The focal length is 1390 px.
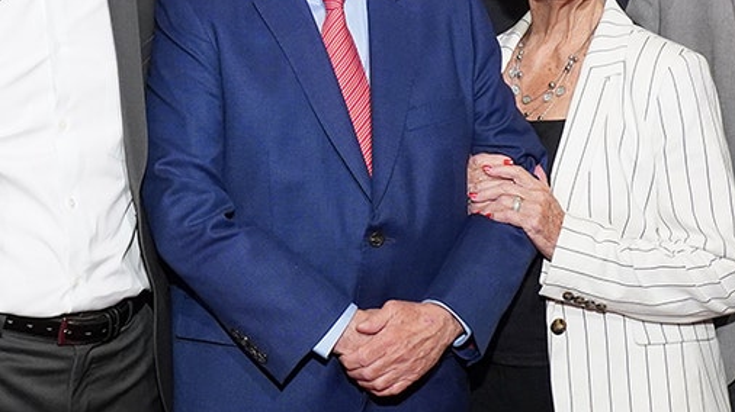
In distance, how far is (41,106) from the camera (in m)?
2.46

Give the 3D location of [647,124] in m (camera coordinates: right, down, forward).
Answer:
(0.50, -0.15, 2.55)

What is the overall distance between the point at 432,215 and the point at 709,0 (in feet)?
2.87

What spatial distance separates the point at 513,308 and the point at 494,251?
20 centimetres

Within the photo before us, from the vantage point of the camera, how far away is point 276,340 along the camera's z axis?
234cm

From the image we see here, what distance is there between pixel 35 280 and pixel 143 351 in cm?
27

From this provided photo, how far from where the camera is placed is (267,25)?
245 cm

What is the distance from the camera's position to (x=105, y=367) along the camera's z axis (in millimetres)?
2520

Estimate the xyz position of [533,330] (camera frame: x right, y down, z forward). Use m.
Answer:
(0.31, 0.23, 2.63)

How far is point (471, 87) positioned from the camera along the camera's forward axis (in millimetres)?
2586

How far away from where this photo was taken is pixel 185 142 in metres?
2.40

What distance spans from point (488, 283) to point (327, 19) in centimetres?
56

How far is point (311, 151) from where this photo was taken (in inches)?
95.0

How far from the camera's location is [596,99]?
257 cm

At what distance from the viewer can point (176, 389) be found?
255 cm

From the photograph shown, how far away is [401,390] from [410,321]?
0.42 feet

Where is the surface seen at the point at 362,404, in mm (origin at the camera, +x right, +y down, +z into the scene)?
(-11, 348, 2471)

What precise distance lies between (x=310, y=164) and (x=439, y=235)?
0.28 m
